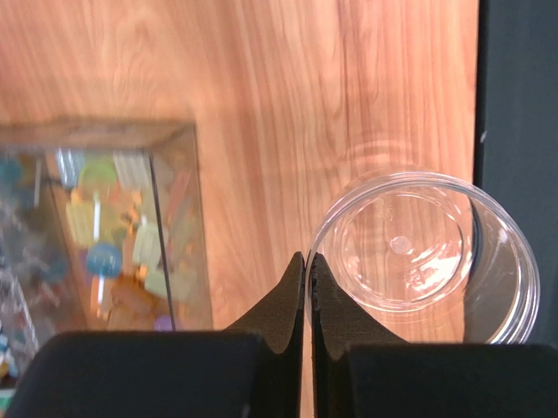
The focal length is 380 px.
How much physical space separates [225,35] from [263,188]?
8.6cm

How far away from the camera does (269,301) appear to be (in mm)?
96

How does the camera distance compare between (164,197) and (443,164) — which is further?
(164,197)

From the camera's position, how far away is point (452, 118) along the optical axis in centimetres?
19.8

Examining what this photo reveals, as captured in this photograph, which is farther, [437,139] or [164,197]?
[164,197]

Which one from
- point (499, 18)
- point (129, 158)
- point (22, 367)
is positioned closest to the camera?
point (499, 18)

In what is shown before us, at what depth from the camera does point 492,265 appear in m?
0.22

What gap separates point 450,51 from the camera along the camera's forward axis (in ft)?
0.61

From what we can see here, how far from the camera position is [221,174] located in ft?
0.76

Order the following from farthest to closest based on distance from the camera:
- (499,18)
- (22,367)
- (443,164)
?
1. (22,367)
2. (443,164)
3. (499,18)

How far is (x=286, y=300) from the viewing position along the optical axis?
0.10m

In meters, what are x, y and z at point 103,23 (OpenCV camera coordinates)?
(-0.092, -0.098, 0.207)

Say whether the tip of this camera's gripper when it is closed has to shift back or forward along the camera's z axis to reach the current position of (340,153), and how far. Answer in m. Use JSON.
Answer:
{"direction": "forward", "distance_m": 0.067}

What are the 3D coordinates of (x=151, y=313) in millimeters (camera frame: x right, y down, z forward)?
(-88, 73, 268)

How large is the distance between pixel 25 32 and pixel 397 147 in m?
0.21

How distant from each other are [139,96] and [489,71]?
0.19 m

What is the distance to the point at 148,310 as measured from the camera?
0.27 meters

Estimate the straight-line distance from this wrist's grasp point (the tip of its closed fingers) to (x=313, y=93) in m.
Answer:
0.10

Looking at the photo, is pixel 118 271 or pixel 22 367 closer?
pixel 118 271

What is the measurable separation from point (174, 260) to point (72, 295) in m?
0.08

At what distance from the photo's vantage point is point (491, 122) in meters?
0.20

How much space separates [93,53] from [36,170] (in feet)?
0.27

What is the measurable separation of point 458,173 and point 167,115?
17.0 cm

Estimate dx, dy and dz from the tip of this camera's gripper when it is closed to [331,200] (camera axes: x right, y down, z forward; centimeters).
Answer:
(2.0, -2.6, 7.8)

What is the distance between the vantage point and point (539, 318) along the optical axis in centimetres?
23.3

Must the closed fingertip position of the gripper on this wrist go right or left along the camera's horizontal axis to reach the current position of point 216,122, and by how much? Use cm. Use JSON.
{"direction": "left", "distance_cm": 4.7}

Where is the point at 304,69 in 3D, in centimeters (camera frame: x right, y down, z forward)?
(1.4, -7.5, 20.1)
